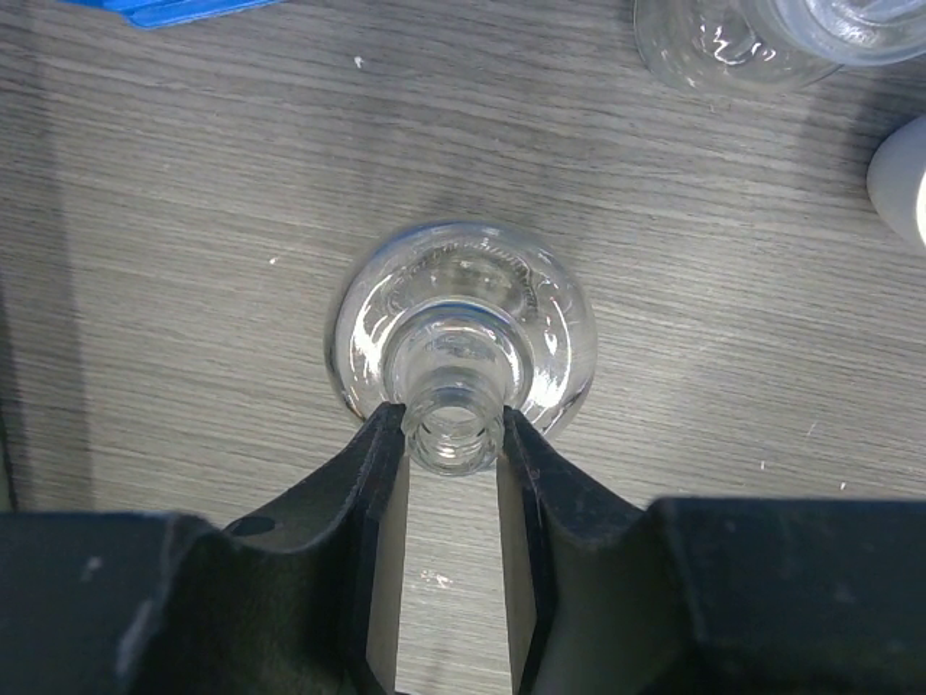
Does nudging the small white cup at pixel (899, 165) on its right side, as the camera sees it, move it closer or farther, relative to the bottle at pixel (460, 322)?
Closer.

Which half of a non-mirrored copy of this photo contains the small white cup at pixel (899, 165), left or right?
Right.

